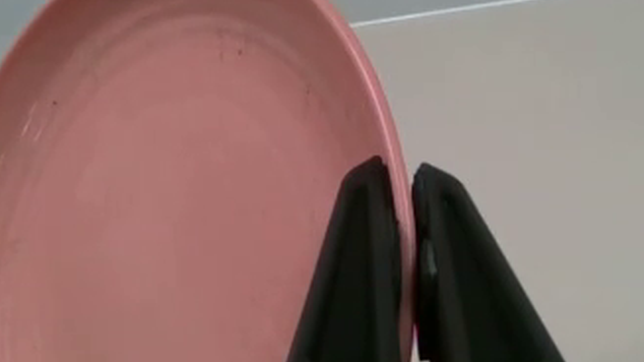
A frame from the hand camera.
The pink plate at column 166, row 201 has a depth from the camera of 169 millimeters.
Checking the spot at column 613, row 290 against the spot at column 219, row 284, the one with less depth is the spot at column 219, row 284.
When the spot at column 587, row 183 and the spot at column 42, row 65 are compared by distance to the camera, the closer is the spot at column 42, row 65.
The spot at column 160, row 193 appears at a camera distance of 170 millimeters.
